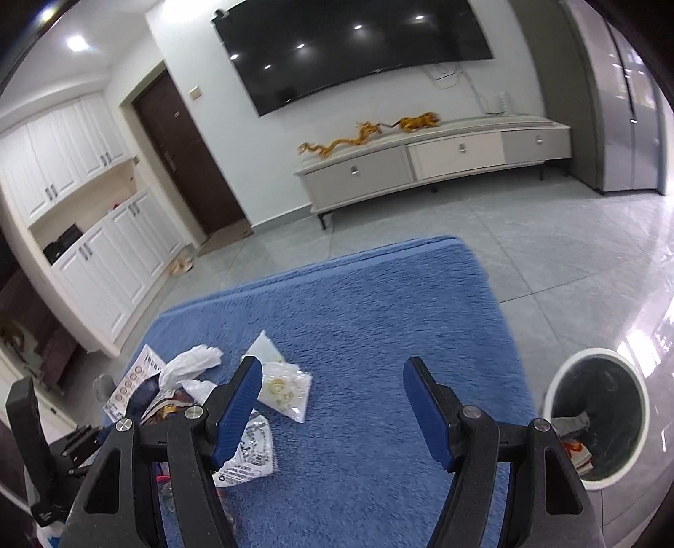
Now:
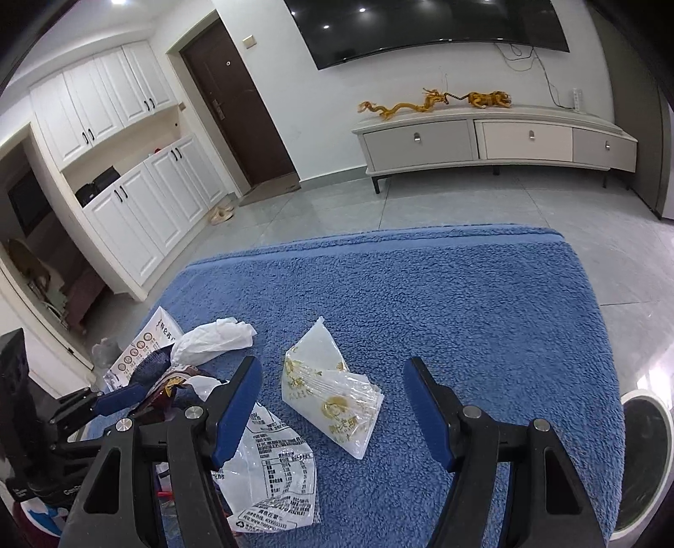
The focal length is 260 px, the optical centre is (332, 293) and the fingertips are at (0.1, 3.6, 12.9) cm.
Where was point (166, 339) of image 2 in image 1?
[154, 370]
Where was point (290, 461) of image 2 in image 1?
[254, 431]
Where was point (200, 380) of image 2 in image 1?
[195, 388]
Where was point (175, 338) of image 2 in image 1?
[160, 367]
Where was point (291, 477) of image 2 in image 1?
[256, 444]
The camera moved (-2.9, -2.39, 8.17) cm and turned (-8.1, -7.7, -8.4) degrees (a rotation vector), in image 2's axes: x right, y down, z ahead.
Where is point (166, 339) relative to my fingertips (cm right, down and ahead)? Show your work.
Match in image 1: (154, 370)
Lens distortion: too large to triangulate
Depth by eye ≈ 25.0 cm
Right of the camera ≈ -19.0 cm
Down from the camera ≈ 5.3 cm
Offset = (right, down, depth) - fingertips = (-19.0, 5.3, 25.0) - (0.1, 3.6, 12.9) = (-19.1, 1.7, 12.1) cm
Between the fingers? no
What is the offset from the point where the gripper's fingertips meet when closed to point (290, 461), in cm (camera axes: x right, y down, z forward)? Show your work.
Match in image 1: (254, 431)
Lens distortion: too large to triangulate
Depth by eye ≈ 13.6 cm
Right of the camera ≈ -2.6 cm
Down from the camera ≈ 10.5 cm
Offset = (right, down, depth) - fingertips = (-2.6, 10.5, 13.6) - (0.1, 3.6, 12.9) = (-2.7, 6.9, 0.7) cm
Between the fingers? no
